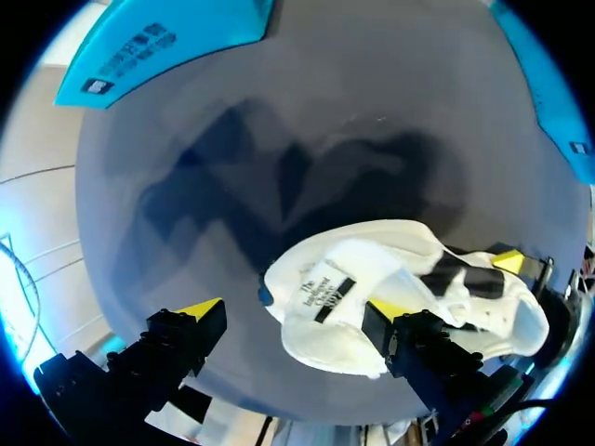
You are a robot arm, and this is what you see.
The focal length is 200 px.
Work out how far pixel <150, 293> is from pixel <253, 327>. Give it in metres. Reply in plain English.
The actual distance between pixel <150, 293> and pixel <253, 327> is close to 0.192 m.
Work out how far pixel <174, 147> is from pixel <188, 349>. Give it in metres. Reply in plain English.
The actual distance between pixel <174, 147> and pixel <188, 349> is close to 0.209 m.
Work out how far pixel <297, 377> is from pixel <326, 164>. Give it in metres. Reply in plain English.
The actual distance between pixel <297, 377> and pixel <326, 164> is close to 0.282 m.
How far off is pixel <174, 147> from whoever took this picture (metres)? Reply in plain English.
Measured from the camera, pixel <174, 147> is 0.180 m away.
